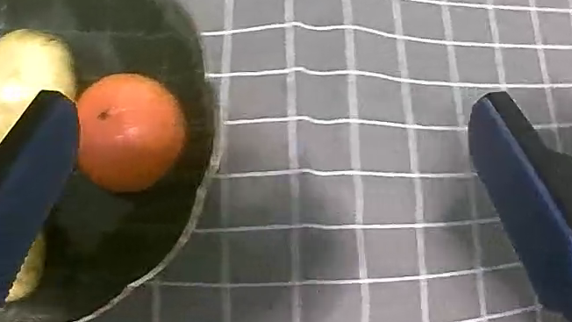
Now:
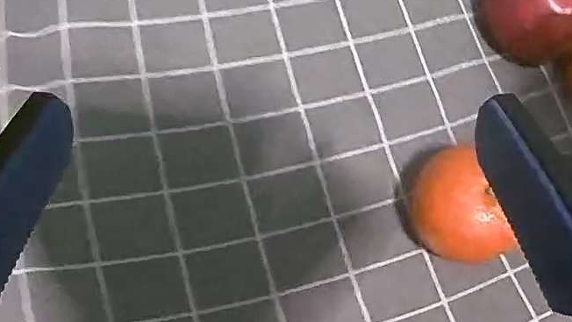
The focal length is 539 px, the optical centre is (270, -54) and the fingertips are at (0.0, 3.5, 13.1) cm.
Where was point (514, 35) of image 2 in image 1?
out of view
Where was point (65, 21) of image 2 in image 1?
[353, 67]
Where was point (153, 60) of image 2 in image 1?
[418, 115]
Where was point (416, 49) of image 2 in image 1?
out of view
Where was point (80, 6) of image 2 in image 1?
[363, 57]
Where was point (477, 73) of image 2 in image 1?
out of view
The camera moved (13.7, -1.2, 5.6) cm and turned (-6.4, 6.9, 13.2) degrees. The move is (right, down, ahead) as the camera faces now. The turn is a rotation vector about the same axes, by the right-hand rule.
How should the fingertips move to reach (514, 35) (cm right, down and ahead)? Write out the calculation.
In image 1: out of view, so can't triangulate
Estimated depth ~ 29.3 cm
Right of the camera ~ 14.4 cm
Down from the camera ~ 5.2 cm
Offset = (right, down, depth) - fingertips = (14.4, 5.2, 29.3) - (0.0, 3.5, 13.1) = (14.4, 1.7, 16.2) cm
If I closed now, would that point be between the fingertips? no
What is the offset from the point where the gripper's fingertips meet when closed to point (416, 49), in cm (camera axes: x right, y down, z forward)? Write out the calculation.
In image 1: out of view, so can't triangulate
Estimated depth ~ 31.6 cm
Right of the camera ~ 8.9 cm
Down from the camera ~ 6.3 cm
Offset = (right, down, depth) - fingertips = (8.9, 6.3, 31.6) - (0.0, 3.5, 13.1) = (8.9, 2.8, 18.5) cm
If I closed now, would that point be between the fingertips? no
